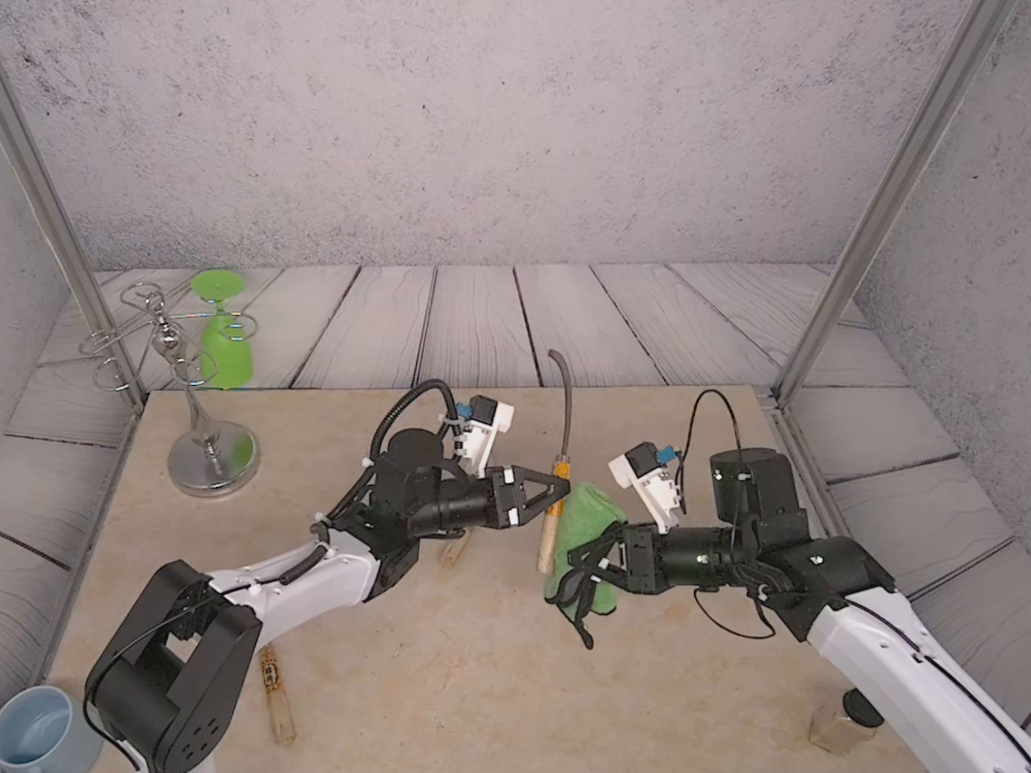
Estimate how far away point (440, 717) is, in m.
0.868
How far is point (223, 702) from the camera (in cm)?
49.4
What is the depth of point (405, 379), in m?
1.257
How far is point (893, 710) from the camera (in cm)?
48.1
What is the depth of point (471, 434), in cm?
76.4
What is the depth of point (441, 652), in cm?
92.4
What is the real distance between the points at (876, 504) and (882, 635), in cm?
66.0
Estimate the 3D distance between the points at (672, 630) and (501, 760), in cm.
30.0
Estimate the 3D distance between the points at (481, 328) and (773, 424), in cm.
54.4
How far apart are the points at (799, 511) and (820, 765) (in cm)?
43.2
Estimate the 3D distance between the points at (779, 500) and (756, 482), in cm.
2.7
